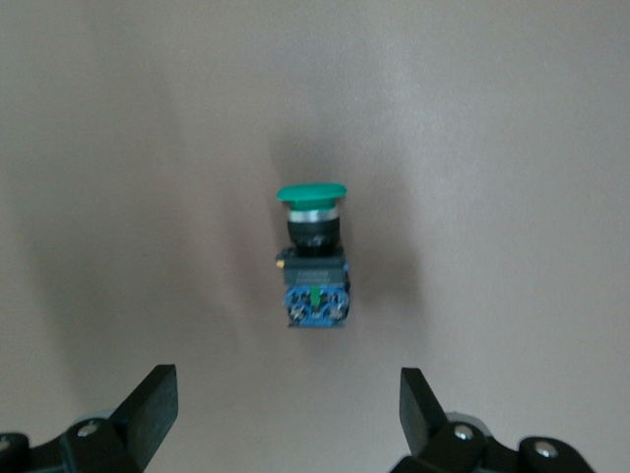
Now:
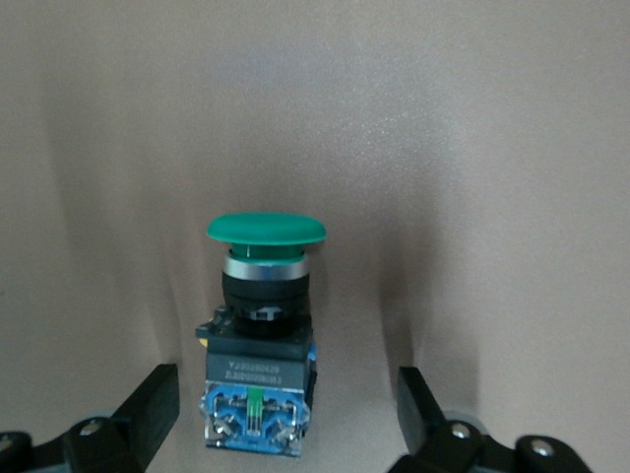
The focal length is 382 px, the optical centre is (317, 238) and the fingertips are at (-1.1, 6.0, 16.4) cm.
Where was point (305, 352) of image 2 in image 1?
[342, 263]
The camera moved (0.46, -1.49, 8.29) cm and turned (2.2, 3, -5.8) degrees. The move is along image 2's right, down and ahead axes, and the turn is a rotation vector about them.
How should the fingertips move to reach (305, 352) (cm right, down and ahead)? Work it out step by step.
Match in image 1: (342, 263)
Lens distortion: small
Without the rotation = (342, 263) rotated by (-2.2, -3, 5.8) degrees = (319, 279)
Shift in y = 279 - 352 = -73 px
Pixels from centre = 279 - 238 = 41 px
Depth = (focal length * move down - pixels from centre * move ahead) / shift = (382 * (-1.49) - 41 * 8.29) / (-73) = (-569.18 - 339.89) / (-73) = -909.07 / (-73) = 12.5 cm
Right of the camera = (x - centre x) * depth / focal length = (305 - 317) * 12.5 / 382 = -0.4 cm
Down from the camera = (y - centre y) * depth / focal length = (352 - 238) * 12.5 / 382 = 3.7 cm
Offset = (right, down, depth) - fingertips = (-0.4, 3.7, 12.5) - (-1.1, 6.0, 16.4) = (0.7, -2.3, -3.9) cm
Is that point where the fingertips would close? no
